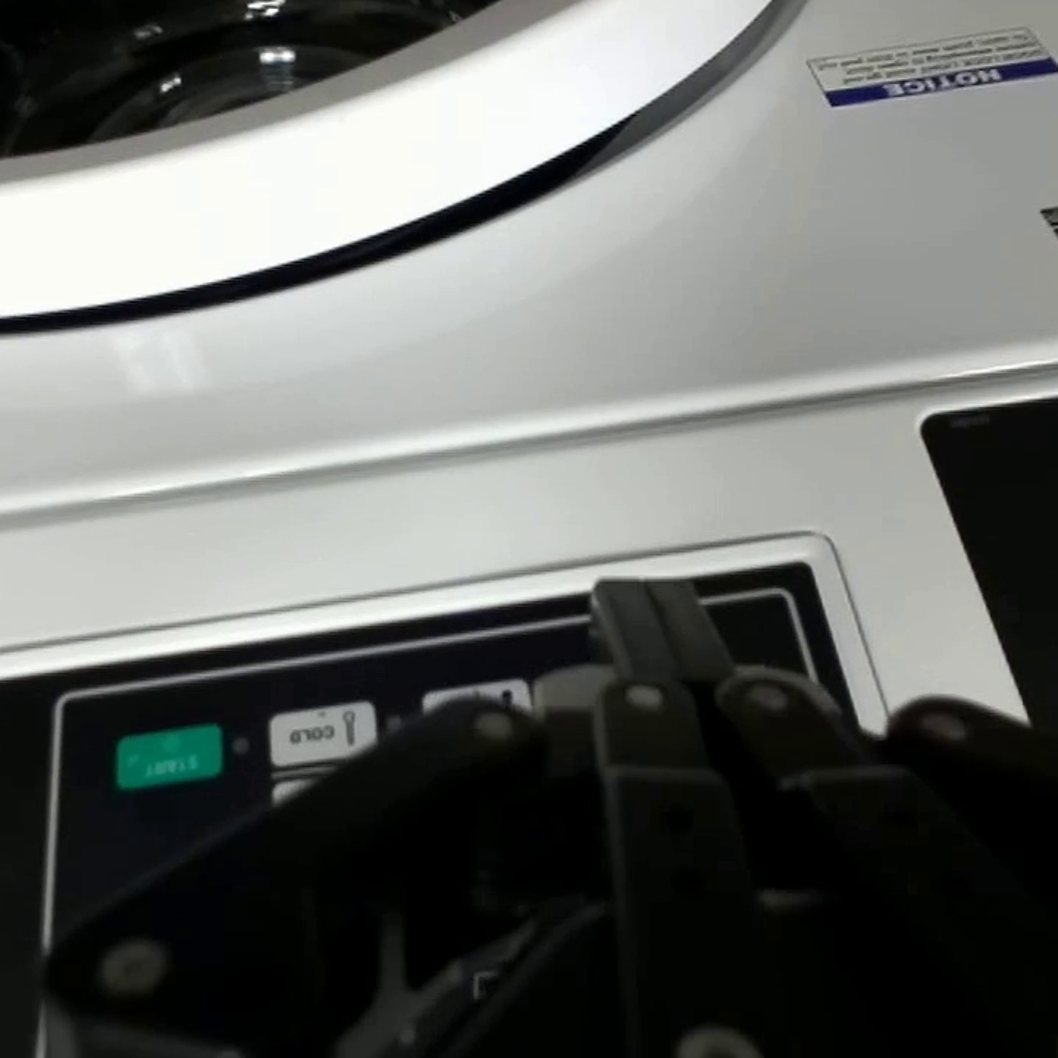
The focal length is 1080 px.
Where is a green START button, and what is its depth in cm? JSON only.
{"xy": [171, 756], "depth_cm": 23.7}
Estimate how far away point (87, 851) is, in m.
0.228
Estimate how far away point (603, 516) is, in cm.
25.9
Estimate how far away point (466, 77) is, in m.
0.301
